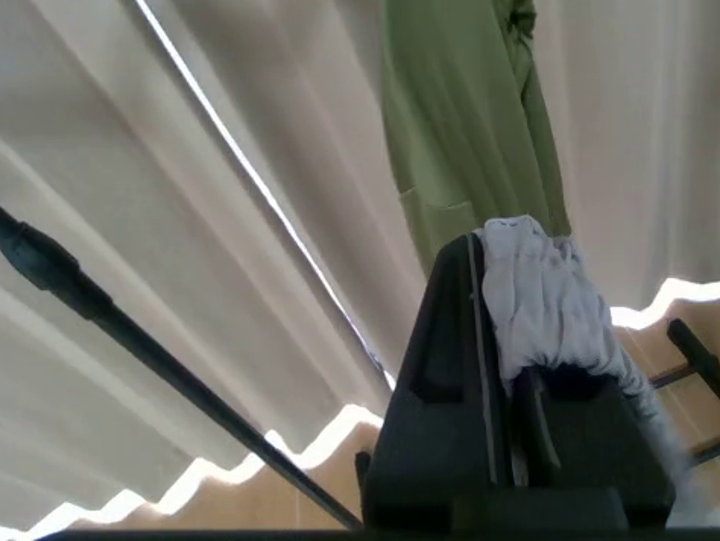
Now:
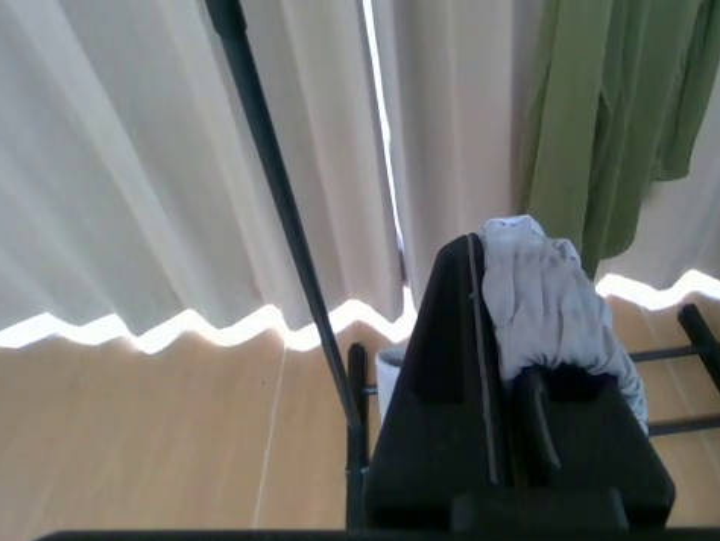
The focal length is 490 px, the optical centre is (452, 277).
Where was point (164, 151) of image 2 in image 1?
[119, 343]
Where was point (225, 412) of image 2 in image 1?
out of view
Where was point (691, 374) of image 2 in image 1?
[694, 396]
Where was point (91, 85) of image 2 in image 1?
[32, 314]
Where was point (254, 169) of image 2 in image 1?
[206, 334]
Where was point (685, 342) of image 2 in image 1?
[681, 361]
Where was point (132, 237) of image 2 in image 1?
[121, 417]
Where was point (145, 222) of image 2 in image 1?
[126, 403]
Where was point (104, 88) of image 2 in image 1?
[43, 314]
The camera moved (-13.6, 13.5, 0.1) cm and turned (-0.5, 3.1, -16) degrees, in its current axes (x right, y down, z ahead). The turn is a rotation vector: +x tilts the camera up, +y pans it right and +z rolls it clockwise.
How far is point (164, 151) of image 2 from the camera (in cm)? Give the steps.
Same point in image 1: (119, 343)
Lens distortion: small
With the camera's turn undone = (119, 343) rotated by (0.5, -3.1, 16) degrees = (74, 239)
Parallax in x = 74 - 164 = -90 px
Pixels from centre = 74 - 452 = -378 px
Depth = (focal length × move right - pixels from centre × move ahead) / parallax = (490 × (-13.6) - (-378) × 0.1) / (-90) = (-6664 - (-37.8)) / (-90) = -6626.2 / (-90) = 73.6 cm
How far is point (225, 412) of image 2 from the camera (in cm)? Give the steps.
Same point in image 1: out of view, so can't triangulate
Depth by eye ≈ 82.6 cm
